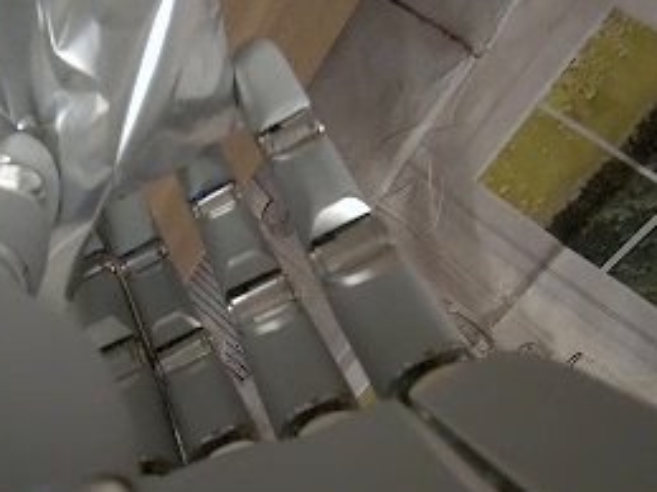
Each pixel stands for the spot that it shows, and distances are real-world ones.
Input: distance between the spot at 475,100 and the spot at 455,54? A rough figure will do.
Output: Around 42 mm.
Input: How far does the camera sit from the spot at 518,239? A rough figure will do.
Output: Around 598 mm.
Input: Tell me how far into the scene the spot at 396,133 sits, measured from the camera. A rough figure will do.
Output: Around 622 mm.
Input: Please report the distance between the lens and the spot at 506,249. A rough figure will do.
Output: Around 603 mm.
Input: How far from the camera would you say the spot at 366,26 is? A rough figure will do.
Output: Around 612 mm.
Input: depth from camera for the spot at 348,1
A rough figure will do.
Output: Around 576 mm.
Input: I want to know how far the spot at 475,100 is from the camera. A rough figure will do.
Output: Around 589 mm.
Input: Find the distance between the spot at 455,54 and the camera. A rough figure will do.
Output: Around 588 mm.
